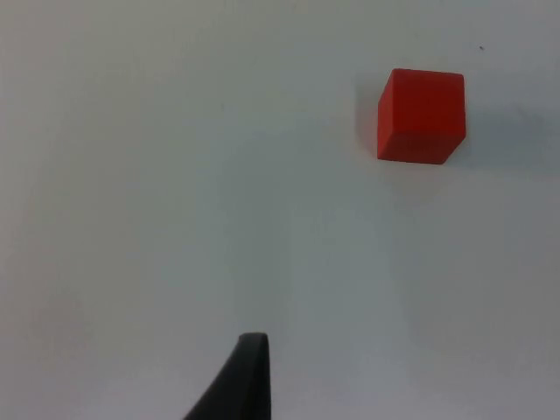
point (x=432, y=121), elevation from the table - 4.8 centimetres
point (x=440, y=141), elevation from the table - 4.0 centimetres
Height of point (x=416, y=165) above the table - 0.0 centimetres
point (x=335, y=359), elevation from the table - 0.0 centimetres
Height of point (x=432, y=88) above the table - 4.9 centimetres
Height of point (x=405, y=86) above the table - 4.8 centimetres
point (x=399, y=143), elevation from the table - 3.1 centimetres
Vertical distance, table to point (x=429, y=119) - 4.8 centimetres
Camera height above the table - 35.7 centimetres
